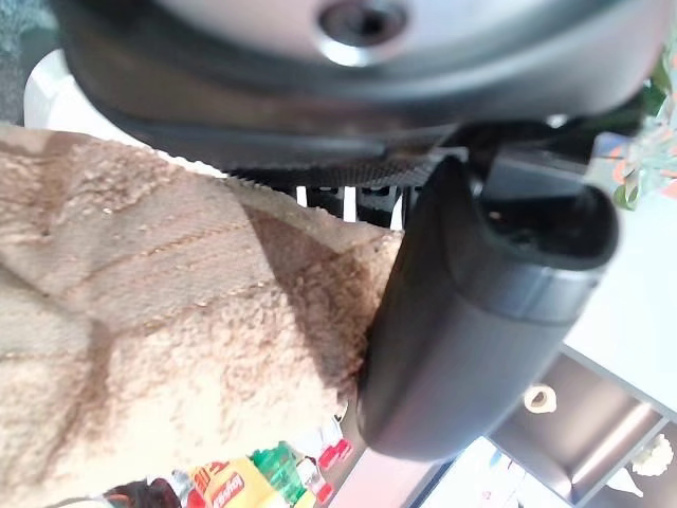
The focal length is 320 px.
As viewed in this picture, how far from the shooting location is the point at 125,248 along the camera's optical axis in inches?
3.52

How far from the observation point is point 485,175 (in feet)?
0.180

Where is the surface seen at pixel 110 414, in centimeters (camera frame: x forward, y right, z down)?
(9.0, -6.9, 4.0)

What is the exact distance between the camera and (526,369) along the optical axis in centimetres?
6.4

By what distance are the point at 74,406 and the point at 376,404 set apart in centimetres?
8.5

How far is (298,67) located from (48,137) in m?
0.094

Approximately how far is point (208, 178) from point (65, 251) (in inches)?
1.91

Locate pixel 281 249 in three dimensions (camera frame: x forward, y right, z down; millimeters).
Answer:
(81, -19, -5)

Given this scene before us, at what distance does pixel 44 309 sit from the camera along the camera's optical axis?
0.092 meters

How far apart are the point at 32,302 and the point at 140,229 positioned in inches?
1.56

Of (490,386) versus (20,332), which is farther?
(20,332)

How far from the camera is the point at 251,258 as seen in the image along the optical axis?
0.081m

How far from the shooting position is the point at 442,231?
0.193ft

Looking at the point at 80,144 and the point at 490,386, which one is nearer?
the point at 490,386

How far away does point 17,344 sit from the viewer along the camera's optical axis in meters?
0.089

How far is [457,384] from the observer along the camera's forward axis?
71 mm

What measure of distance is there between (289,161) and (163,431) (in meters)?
0.083

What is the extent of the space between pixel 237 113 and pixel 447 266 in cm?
4.3

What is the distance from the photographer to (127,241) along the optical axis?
0.089 m

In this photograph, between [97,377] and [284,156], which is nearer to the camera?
[284,156]

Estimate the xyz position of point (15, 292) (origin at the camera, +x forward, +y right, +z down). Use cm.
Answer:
(9.0, -9.7, 0.6)
